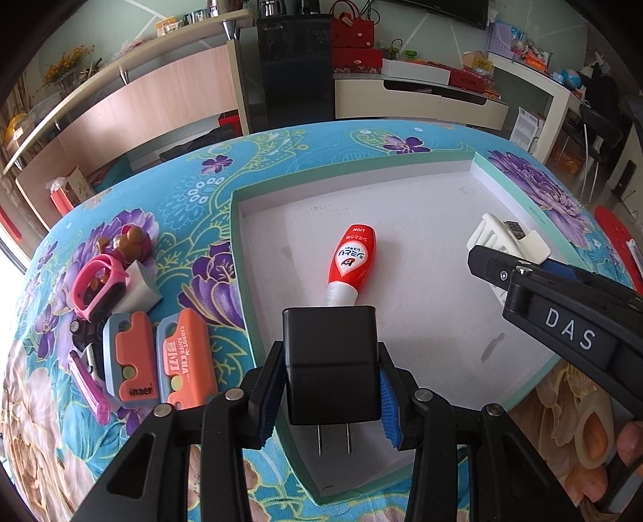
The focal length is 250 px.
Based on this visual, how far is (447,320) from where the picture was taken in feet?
0.505

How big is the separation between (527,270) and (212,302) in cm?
19.0

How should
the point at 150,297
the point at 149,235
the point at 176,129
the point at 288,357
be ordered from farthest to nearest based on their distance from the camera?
the point at 176,129 → the point at 149,235 → the point at 150,297 → the point at 288,357

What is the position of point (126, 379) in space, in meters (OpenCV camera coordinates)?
(-0.130, 0.062, 0.112)

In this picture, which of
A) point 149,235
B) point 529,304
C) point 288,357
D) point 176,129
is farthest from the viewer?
point 176,129

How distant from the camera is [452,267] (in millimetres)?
178

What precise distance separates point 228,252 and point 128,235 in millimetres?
102

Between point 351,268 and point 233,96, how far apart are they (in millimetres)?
1334

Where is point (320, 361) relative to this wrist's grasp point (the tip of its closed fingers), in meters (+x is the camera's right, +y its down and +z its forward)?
(-0.002, -0.003, -0.034)

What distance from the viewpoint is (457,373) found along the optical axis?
135mm

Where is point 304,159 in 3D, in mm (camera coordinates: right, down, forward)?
(-25, -144, 261)

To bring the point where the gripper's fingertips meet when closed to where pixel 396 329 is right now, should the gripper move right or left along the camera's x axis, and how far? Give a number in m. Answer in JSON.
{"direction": "right", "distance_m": 0.045}

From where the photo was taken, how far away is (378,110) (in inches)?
42.01

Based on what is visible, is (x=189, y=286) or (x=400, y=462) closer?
(x=400, y=462)

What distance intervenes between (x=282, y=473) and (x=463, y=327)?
5.85 inches

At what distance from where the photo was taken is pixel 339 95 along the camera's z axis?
37.85 inches

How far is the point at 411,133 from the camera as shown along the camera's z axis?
301 mm

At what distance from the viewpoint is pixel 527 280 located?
0.063 meters

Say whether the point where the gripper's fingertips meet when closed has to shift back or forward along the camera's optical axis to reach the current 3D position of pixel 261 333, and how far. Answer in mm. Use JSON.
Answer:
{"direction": "forward", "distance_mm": 21}

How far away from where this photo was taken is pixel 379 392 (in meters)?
0.096

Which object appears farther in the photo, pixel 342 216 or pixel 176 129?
pixel 176 129

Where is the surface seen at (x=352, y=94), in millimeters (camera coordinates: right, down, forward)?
(132, -947, 964)

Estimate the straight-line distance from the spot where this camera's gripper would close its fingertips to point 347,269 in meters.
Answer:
0.051

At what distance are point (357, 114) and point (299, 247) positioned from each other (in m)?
1.245

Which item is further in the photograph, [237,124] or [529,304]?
[237,124]

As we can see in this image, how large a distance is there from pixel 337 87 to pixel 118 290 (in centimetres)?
125.1

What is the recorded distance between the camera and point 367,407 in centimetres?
9.4
